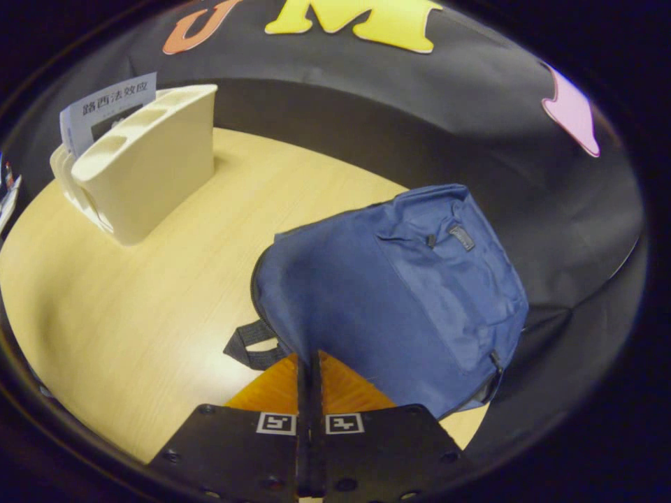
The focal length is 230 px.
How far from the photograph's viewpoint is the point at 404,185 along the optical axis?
450 millimetres

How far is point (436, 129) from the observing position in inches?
12.37

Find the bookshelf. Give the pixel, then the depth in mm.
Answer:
[156, 168], 193 mm

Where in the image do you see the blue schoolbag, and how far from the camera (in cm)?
(394, 293), 24.0 cm

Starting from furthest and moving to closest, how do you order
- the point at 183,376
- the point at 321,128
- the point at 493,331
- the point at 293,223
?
the point at 321,128, the point at 293,223, the point at 493,331, the point at 183,376

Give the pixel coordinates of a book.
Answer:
(107, 108)

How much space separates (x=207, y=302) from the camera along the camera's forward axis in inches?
8.15

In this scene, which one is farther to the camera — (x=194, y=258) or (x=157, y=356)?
(x=194, y=258)

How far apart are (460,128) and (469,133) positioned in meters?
0.02

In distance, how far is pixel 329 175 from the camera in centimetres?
40.8

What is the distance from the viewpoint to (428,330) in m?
0.22

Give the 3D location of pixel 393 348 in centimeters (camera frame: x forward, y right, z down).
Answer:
(20.0, 5.9, 10.4)

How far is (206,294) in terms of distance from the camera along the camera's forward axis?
21.2 cm

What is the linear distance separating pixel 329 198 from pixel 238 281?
0.21m

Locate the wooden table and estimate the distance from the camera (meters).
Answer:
(128,307), 0.171 meters

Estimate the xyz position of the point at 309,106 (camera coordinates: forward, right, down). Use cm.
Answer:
(36.1, -3.7, -32.0)

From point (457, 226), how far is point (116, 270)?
1.545 feet

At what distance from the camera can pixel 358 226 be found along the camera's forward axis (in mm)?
274

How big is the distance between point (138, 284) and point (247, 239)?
0.15 metres

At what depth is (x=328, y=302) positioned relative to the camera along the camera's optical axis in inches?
8.43
